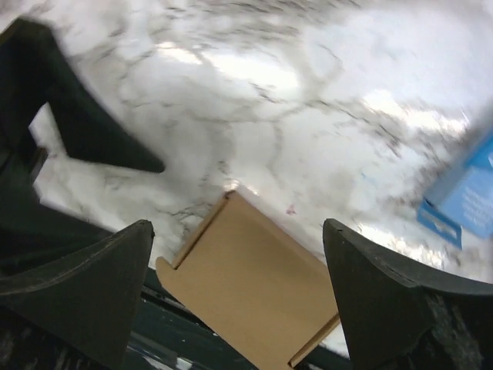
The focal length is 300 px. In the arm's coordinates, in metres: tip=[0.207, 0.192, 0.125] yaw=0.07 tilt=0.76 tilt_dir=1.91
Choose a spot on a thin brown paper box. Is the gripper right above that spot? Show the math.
Thin brown paper box: pixel (243, 277)
Where the gripper would land: (274, 190)
Offset right in the picture ≈ -0.022 m
Offset up in the picture ≈ -0.069 m
Picture right, in the arm's axes = (cos(yaw), sin(yaw)) = (cos(0.07), sin(0.07)) = (0.998, 0.070)
Picture up, in the arm's axes = (-sin(yaw), cos(yaw)) = (-0.070, 0.998)
Move = offset right × picture right + offset up × picture up = -0.022 × (0.998, 0.070) + (-0.069) × (-0.070, 0.998) = (-0.017, -0.070) m
New position = tip + move = (0.207, 0.192) + (-0.017, -0.070) = (0.190, 0.122) m
Length of the move = √((-0.017)² + (-0.070)²) = 0.072 m
Lined up (within 0.02 m)? 0.072 ≥ 0.02, so no
